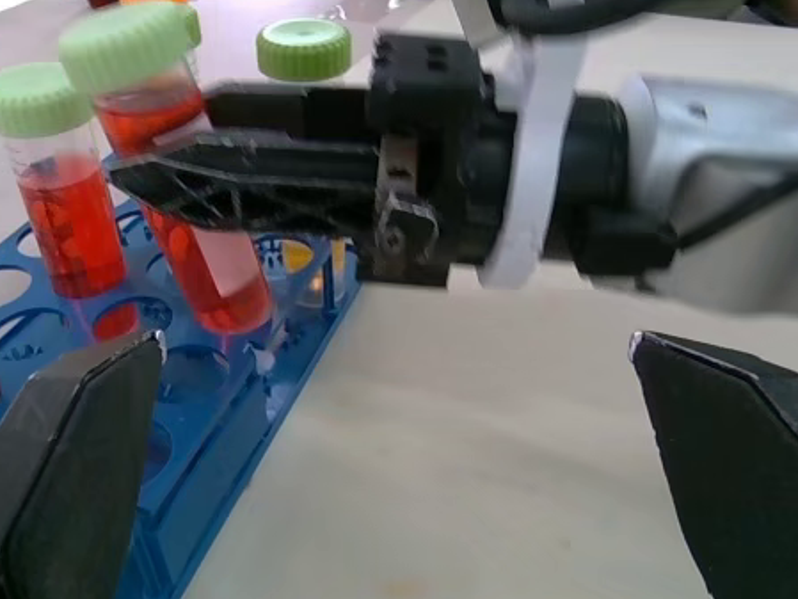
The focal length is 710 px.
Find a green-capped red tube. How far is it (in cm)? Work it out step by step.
Location: (52, 185)
Edge pixels: (18, 66), (109, 290)
Size in the image = sqrt((109 - 18)^2 + (290 - 66)^2) = 242 px
Real size ≈ 8.0 cm
Depth = focal length * real size / size in the image = 710 * 8.0 / 242 = 23.5 cm
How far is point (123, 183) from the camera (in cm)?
20.0
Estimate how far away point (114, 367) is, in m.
0.08
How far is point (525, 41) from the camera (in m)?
0.16
